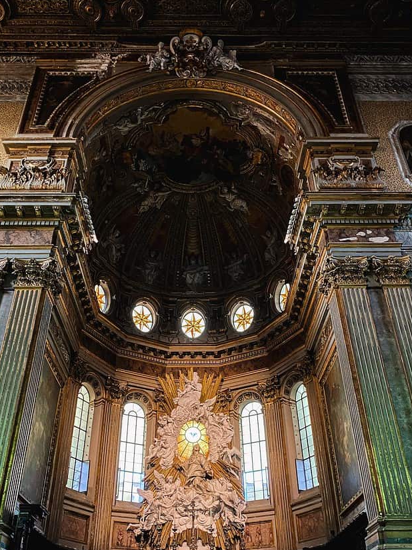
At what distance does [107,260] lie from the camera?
23.5 m

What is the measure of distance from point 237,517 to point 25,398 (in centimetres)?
817

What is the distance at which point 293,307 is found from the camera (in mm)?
19826

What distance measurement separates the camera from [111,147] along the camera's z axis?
20.5 m

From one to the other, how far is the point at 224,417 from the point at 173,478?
302 centimetres

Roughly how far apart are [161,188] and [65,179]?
25.7 feet

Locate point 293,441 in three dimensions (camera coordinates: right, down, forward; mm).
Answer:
(3127, 5995, 20055)

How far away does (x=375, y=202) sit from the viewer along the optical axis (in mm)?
15654

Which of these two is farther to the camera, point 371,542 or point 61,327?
point 61,327

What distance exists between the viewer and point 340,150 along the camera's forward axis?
1746 cm

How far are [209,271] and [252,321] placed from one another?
3.27 metres

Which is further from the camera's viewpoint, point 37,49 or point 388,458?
point 37,49

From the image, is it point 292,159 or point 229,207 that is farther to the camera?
point 229,207

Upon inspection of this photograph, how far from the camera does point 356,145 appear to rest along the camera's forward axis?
57.5ft

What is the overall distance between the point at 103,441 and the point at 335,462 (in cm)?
815

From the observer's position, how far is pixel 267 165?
21982 mm

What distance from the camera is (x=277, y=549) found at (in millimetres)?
18522

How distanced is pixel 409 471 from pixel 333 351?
5.50m

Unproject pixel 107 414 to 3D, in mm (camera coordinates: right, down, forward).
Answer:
(-3679, 5177, 20638)

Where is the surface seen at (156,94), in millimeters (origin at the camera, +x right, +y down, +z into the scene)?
(-1754, -6351, 20038)

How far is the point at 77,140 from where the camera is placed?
17518 millimetres

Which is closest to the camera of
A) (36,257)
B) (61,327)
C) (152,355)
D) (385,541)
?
(385,541)

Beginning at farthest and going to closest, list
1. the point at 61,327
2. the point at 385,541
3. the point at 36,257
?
the point at 61,327
the point at 36,257
the point at 385,541
